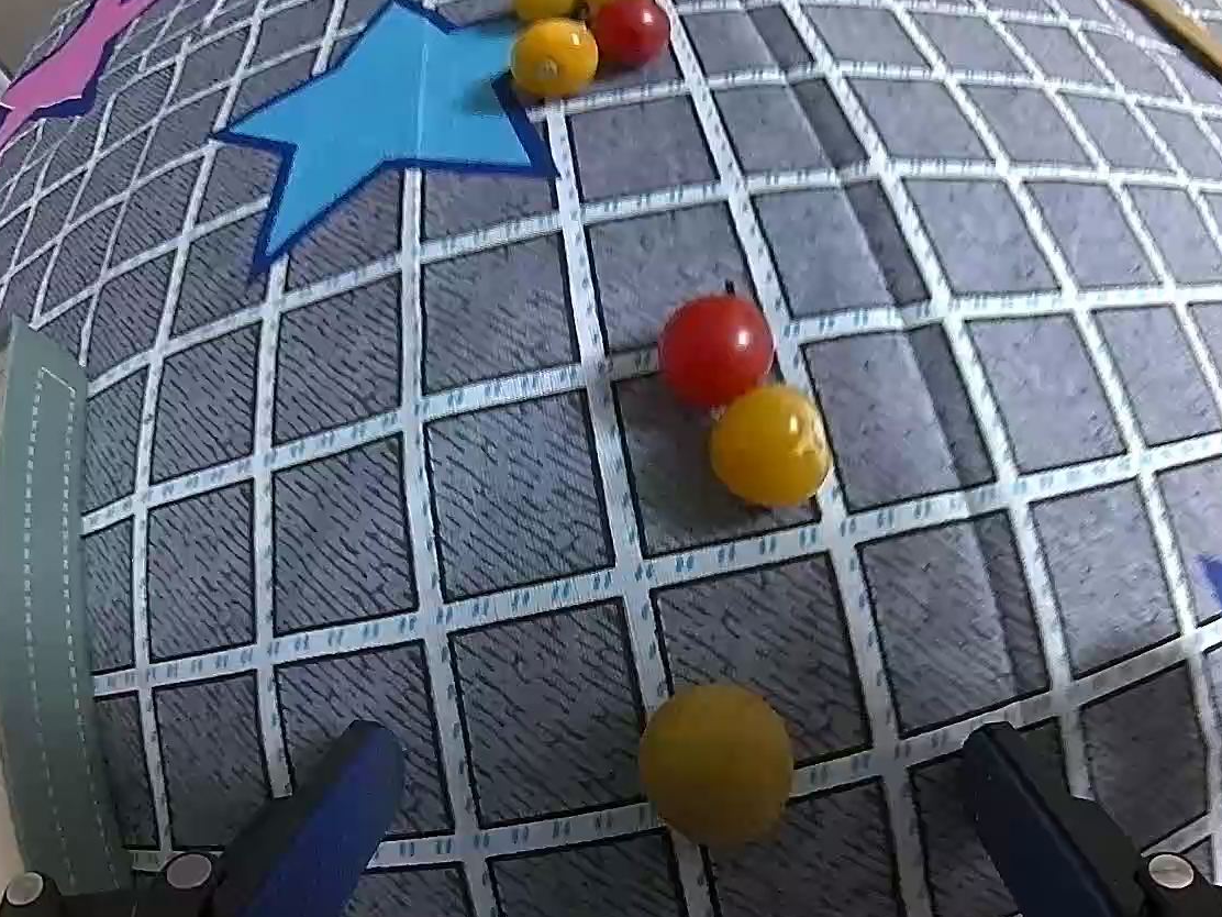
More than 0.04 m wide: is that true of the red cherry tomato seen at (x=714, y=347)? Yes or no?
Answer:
no
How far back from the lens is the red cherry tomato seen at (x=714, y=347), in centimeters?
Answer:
approximately 11.7 cm
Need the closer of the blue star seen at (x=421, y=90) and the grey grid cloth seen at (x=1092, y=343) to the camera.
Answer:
the grey grid cloth
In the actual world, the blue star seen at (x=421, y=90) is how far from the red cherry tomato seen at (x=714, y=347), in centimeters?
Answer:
approximately 13.7 cm
